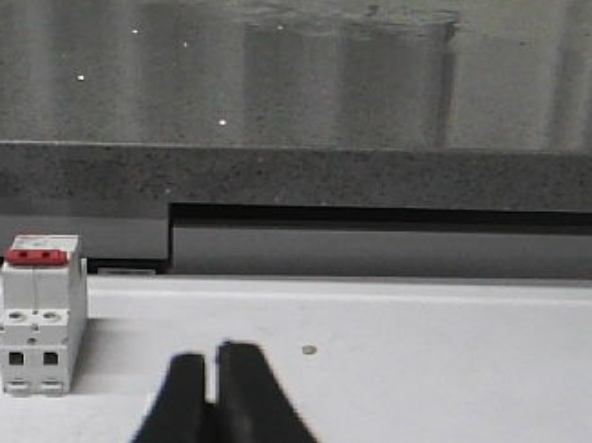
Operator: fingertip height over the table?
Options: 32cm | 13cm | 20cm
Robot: 20cm
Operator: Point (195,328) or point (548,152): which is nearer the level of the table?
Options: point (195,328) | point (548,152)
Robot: point (195,328)
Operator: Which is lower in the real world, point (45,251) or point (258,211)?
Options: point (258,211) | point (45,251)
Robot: point (258,211)
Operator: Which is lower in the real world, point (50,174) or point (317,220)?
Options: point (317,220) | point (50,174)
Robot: point (317,220)
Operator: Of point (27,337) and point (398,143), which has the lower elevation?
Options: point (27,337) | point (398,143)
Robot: point (27,337)
